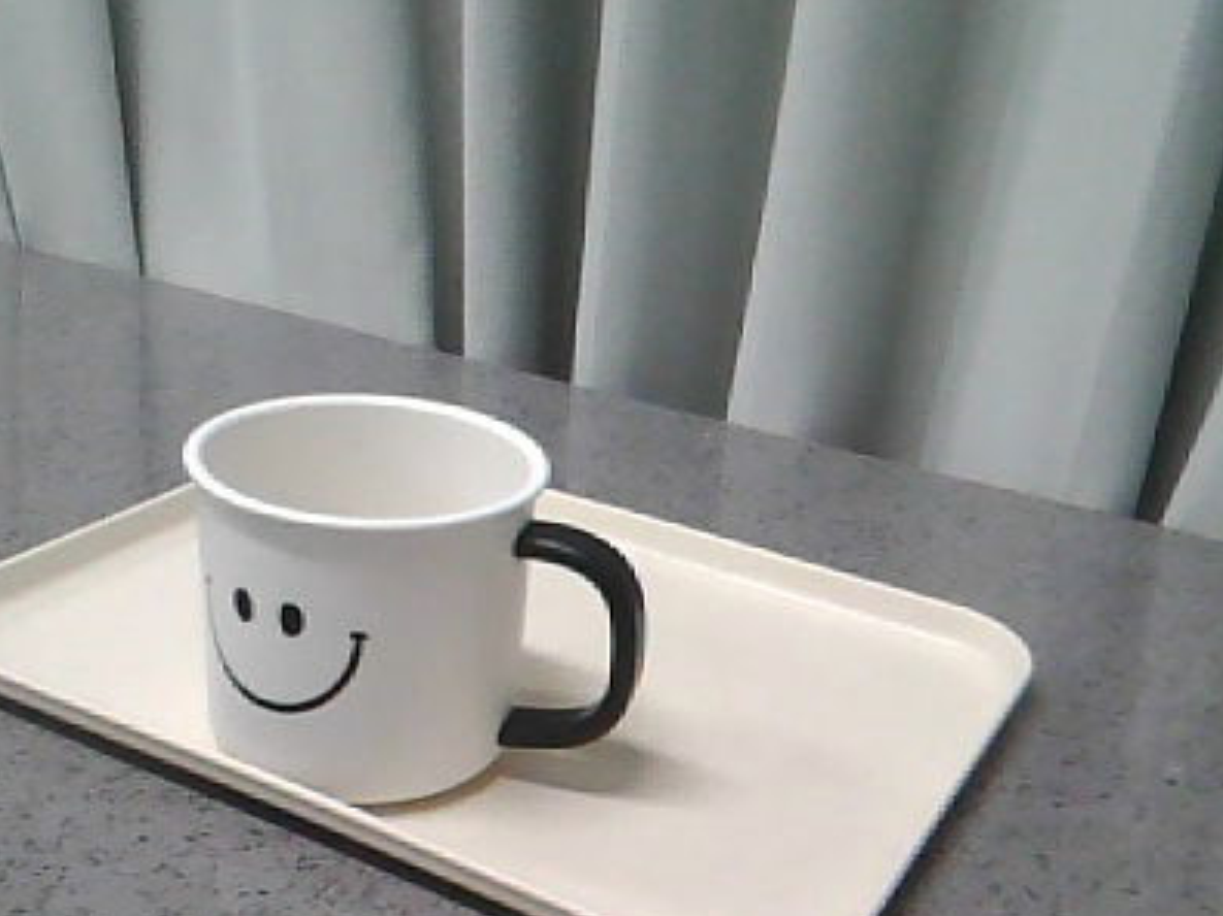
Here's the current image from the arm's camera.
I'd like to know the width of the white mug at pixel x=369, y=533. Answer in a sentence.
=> The breadth of the white mug at pixel x=369, y=533 is about 11.0 centimeters.
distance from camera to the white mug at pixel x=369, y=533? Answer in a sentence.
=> The distance from the camera to the white mug at pixel x=369, y=533 is 35.9 centimeters.
